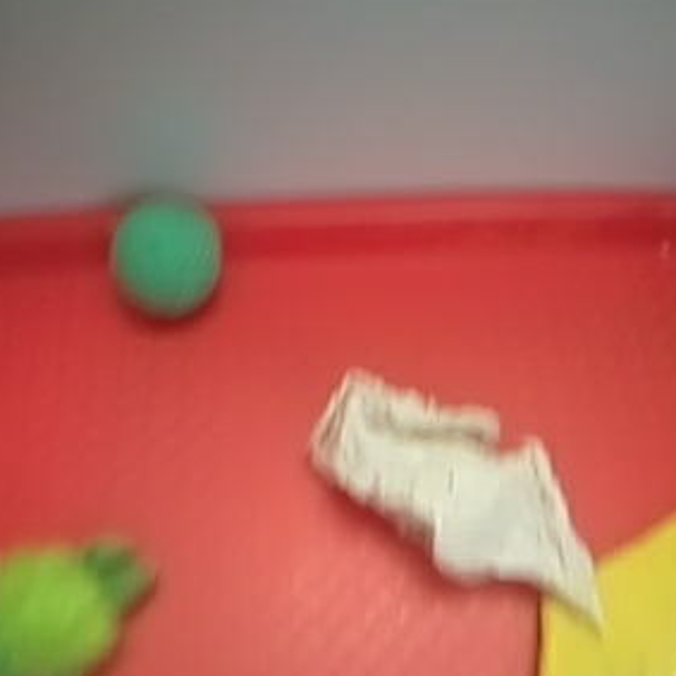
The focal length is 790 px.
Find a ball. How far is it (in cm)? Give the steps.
Location: (166, 256)
Endpoints: (113, 259), (220, 259)
Span in the image = 220 - 113 = 107 px
True span ~ 4.5 cm
Depth = focal length * true span / span in the image = 790 * 4.5 / 107 = 33.2 cm
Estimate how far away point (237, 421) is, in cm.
32.5
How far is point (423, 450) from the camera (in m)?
0.305
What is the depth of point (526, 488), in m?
0.302
